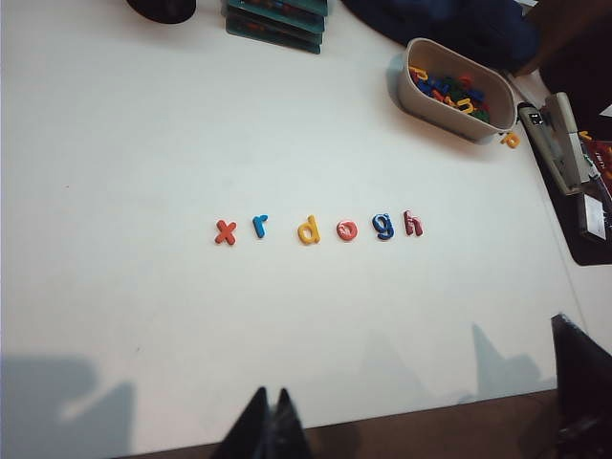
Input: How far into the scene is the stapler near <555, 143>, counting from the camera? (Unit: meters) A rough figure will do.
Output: Its depth is about 0.70 m.
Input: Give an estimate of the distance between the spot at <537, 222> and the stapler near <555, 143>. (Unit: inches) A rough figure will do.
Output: Just about 6 in.
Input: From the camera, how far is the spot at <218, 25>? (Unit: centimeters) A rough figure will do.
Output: 56 cm from the camera.
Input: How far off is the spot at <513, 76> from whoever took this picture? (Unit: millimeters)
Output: Depth: 756 mm.
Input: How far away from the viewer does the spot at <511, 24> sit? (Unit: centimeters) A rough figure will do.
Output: The spot at <511, 24> sits about 64 cm away.
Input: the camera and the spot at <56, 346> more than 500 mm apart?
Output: no
